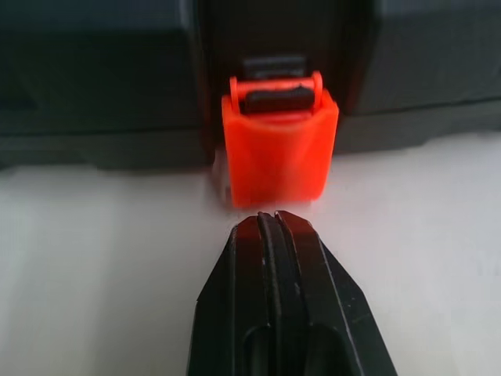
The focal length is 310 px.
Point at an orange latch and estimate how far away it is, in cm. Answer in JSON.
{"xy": [279, 150], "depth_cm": 7.7}
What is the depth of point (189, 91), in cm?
7.0
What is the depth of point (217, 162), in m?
0.108
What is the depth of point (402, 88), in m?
0.074
